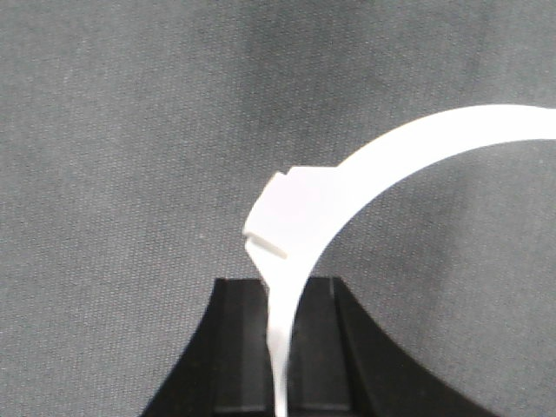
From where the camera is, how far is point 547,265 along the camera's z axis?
211mm

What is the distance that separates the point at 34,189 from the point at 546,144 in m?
0.254

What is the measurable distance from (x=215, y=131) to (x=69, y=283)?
4.47 inches

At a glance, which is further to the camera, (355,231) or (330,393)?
(355,231)

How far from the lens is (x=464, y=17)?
0.200 m

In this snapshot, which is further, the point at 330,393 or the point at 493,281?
the point at 493,281

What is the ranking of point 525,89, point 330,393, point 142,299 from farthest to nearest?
point 142,299 > point 525,89 > point 330,393

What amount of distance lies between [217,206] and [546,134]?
14.8 cm

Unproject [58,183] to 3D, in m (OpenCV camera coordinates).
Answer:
(-0.113, -0.006, 0.224)

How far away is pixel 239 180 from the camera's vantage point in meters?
0.217

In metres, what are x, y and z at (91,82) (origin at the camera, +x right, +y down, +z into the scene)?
(-0.093, -0.056, 0.216)

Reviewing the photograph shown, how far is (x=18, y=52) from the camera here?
0.217 m

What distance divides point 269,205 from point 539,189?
160 millimetres

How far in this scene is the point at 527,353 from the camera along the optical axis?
217mm

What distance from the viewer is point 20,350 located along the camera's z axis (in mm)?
238

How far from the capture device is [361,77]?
0.678ft

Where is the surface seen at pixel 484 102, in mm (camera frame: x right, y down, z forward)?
(97, -43, 203)

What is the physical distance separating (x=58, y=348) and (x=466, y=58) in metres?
0.257

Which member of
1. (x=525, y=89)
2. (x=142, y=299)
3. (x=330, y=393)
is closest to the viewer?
(x=330, y=393)

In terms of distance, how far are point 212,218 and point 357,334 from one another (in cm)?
14.1

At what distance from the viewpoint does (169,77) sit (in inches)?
8.40

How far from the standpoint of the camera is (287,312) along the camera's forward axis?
10.1 centimetres

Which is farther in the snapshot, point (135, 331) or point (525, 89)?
point (135, 331)
